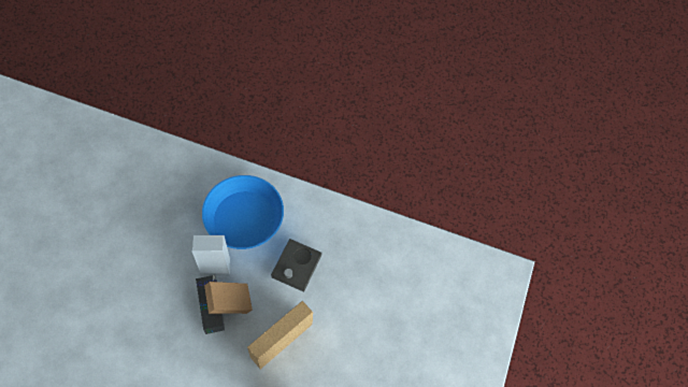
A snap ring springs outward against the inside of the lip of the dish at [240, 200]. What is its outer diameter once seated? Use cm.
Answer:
14 centimeters.
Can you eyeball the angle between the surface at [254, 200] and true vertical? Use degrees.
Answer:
90°.
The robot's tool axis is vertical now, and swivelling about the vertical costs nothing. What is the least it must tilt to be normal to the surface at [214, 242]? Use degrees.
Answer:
0°.
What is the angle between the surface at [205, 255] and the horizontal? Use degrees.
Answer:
88°.
